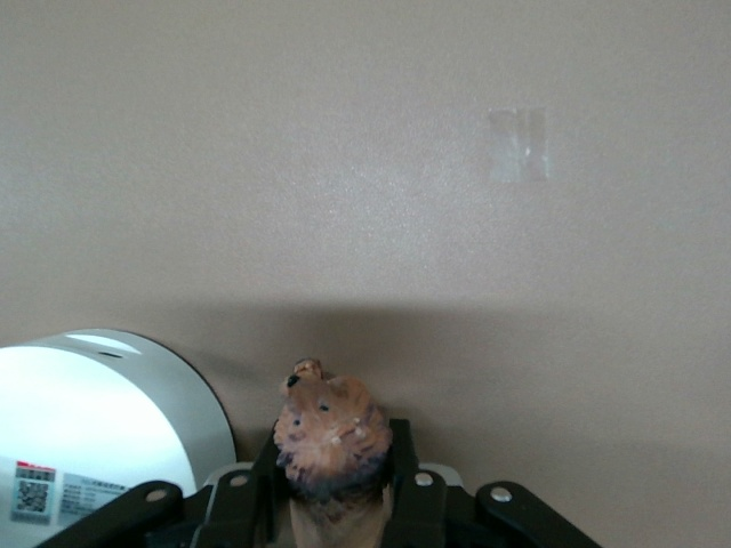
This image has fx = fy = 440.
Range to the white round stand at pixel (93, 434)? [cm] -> 15.2 cm.
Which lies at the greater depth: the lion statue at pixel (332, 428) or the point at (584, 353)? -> The point at (584, 353).
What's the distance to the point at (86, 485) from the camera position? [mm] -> 157 mm.
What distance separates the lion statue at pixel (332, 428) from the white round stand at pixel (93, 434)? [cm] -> 9.3 cm.
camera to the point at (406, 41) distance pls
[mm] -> 175 mm.
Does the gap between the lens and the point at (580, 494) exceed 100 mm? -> Yes.
